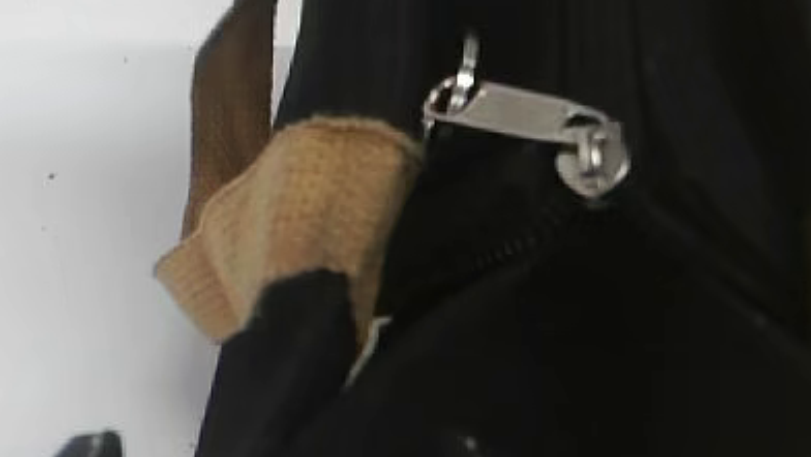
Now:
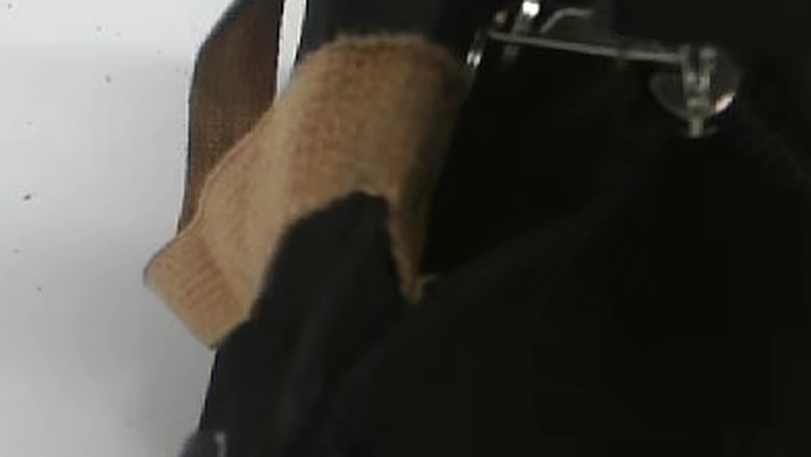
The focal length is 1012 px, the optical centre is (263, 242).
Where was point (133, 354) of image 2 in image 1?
[155, 327]
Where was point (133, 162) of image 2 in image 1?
[150, 142]
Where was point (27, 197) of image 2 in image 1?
[51, 179]
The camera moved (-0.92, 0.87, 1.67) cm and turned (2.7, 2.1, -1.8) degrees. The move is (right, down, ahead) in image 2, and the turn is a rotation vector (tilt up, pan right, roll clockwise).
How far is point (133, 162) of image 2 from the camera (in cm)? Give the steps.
In image 1: (150, 142)
Lens distortion: small
With the camera's turn undone = (150, 142) rotated by (-2.7, -2.1, 1.8) degrees = (115, 186)
Shift in y = 186 - 162 = 24 px
Pixels from centre = 186 - 242 = -56 px
Depth = (focal length * move down - pixels from centre * move ahead) / shift = (1012 * 0.87 - (-56) * 1.67) / 24 = (880.44 - (-93.52)) / 24 = 973.96 / 24 = 40.6 cm
